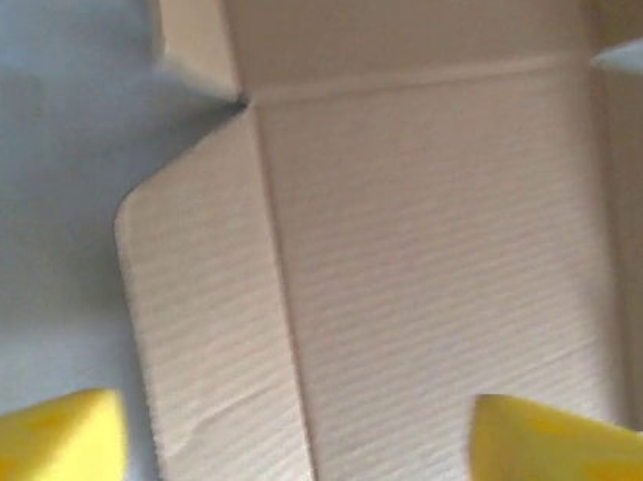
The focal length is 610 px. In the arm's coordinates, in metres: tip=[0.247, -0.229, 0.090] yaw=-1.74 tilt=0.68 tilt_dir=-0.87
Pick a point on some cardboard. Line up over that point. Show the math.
Cardboard: pixel (448, 211)
Going straight down, the gripper lands at: (160, 341)
Error right in the picture ≈ 0.095 m
Error up in the picture ≈ 0.036 m
Picture right, in the arm's axes = (cos(yaw), sin(yaw)) = (cos(-1.74), sin(-1.74)) = (-0.168, -0.986)
Picture up, in the arm's axes = (-sin(yaw), cos(yaw)) = (0.986, -0.168)
Move = error right × picture right + error up × picture up = 0.095 × (-0.168, -0.986) + 0.036 × (0.986, -0.168) = (0.020, -0.100) m
Goal = tip + move = (0.247, -0.229) + (0.020, -0.100) = (0.267, -0.329) m
Length of the move = √(0.020² + (-0.100)²) = 0.102 m
Lined up before the move (within 0.02 m)? 0.102 ≥ 0.02, so no
